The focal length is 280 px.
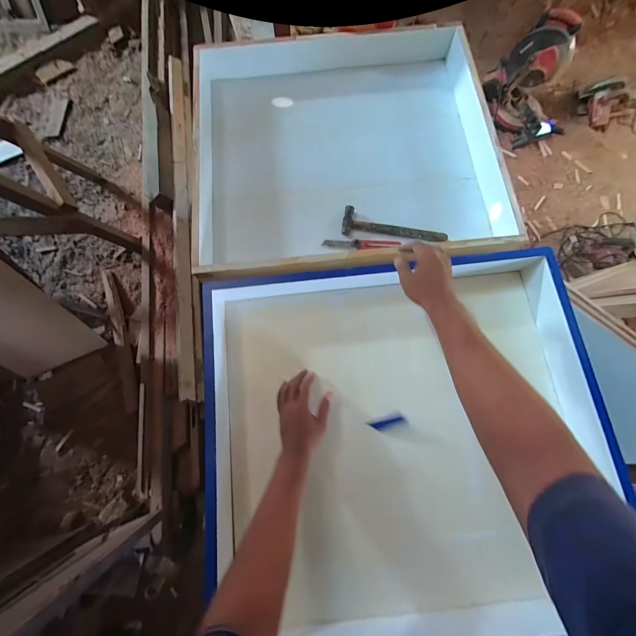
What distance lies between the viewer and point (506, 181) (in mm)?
667

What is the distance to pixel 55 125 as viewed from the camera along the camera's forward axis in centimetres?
176.0

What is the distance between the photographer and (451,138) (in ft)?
2.613

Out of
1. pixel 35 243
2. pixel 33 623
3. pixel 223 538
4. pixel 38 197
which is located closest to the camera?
pixel 223 538

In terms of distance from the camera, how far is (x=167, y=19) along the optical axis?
73.31 inches

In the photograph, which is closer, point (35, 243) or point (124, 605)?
point (124, 605)

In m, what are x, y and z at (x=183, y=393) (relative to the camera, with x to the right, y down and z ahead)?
(-0.594, 0.334, 1.228)

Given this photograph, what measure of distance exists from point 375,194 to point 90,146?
6.627 feet

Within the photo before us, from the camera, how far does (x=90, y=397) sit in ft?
4.368

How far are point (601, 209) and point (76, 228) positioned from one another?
2.843 metres

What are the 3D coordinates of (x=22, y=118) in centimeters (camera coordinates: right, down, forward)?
(-195.3, -131.9, 183.9)

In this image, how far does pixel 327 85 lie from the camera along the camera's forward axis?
36.83 inches

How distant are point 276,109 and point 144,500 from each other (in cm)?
163.0

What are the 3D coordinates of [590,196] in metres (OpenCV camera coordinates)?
(1.689, -0.753, 1.729)

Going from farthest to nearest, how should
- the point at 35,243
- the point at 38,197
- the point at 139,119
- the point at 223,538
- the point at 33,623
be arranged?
the point at 139,119 → the point at 35,243 → the point at 38,197 → the point at 33,623 → the point at 223,538

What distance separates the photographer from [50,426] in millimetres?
1344

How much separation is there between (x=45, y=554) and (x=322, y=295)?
146.7 cm

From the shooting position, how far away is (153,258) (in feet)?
4.707

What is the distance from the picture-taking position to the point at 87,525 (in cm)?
123.3

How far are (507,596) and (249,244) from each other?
89.6cm

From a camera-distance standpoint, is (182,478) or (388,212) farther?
(182,478)

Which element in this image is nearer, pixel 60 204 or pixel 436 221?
pixel 436 221

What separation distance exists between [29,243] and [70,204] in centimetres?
69.9
